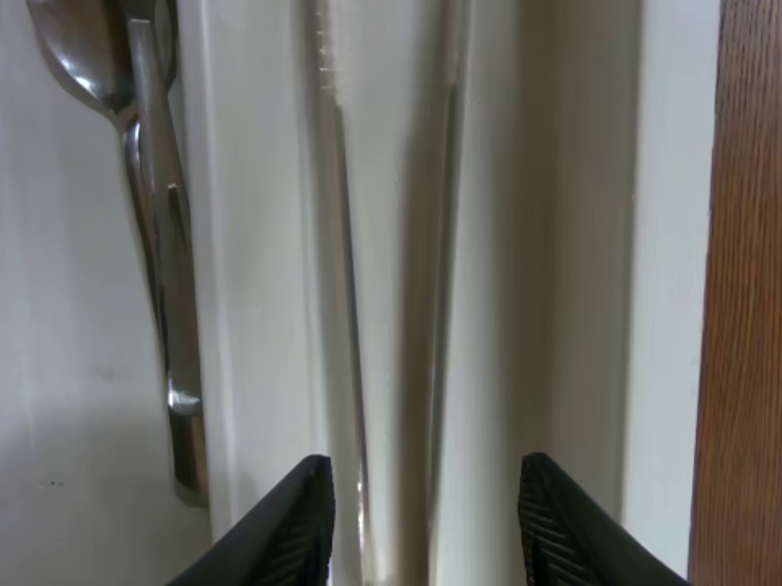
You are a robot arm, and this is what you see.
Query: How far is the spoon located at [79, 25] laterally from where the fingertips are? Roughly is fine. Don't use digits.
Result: Left by one hundred millimetres
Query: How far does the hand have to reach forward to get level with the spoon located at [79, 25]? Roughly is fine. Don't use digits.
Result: Ninety-eight millimetres
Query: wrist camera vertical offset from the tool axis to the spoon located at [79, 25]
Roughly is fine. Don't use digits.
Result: Up by seventy-six millimetres
